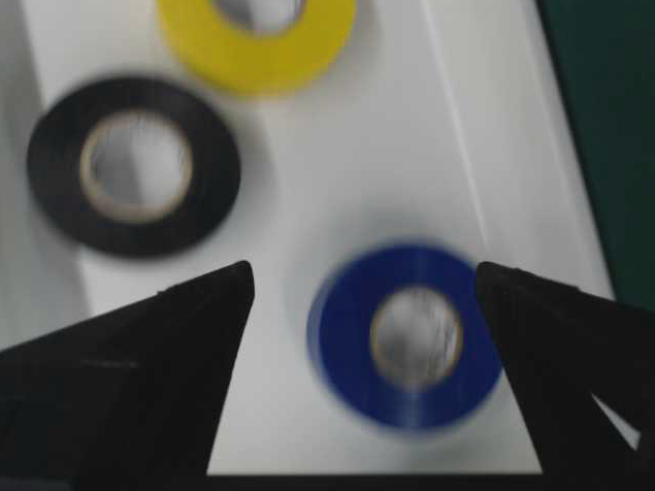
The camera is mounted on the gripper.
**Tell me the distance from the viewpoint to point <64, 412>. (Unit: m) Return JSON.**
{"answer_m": 0.079}

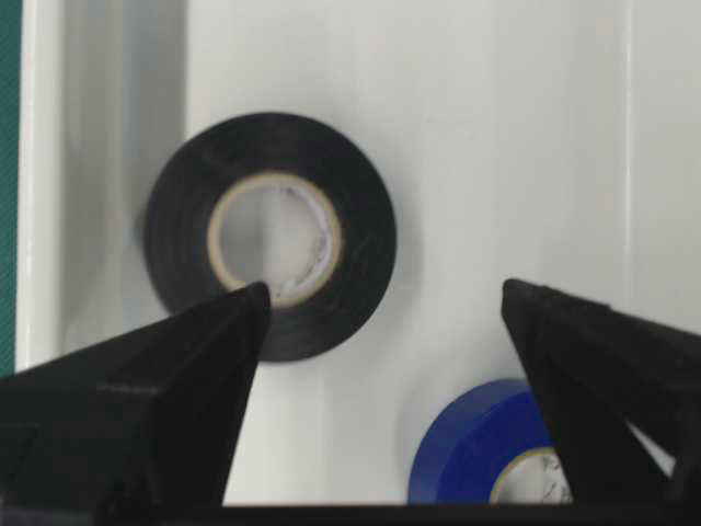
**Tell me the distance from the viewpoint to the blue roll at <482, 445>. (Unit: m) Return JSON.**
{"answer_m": 0.224}

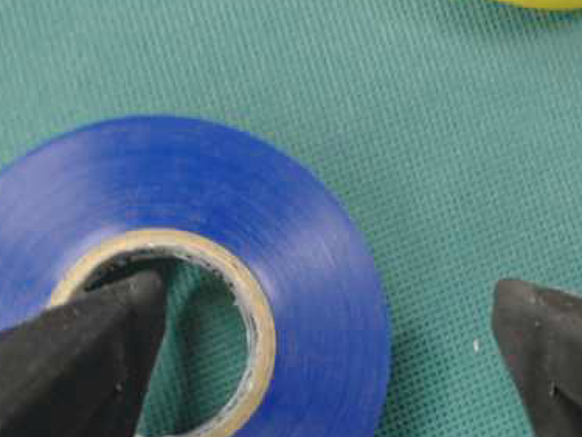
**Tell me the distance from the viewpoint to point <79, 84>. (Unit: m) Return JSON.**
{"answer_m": 0.182}

